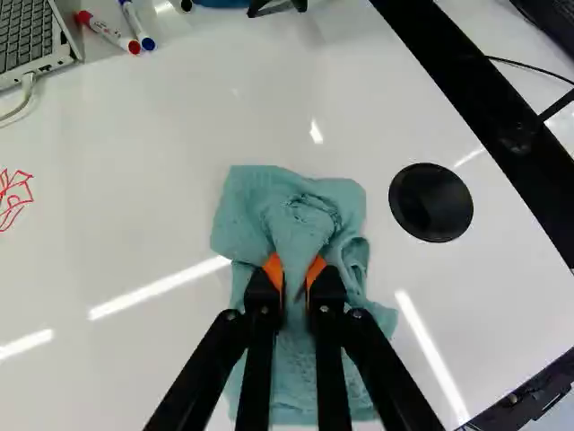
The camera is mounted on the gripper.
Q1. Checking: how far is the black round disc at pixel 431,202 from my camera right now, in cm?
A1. 22.9 cm

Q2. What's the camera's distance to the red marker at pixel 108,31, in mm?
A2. 271 mm

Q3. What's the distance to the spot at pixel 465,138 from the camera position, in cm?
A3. 25.2 cm

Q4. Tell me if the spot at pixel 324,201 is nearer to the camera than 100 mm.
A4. no

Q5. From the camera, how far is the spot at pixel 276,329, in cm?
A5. 12.5 cm

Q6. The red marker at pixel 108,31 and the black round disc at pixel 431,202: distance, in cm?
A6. 46.1 cm

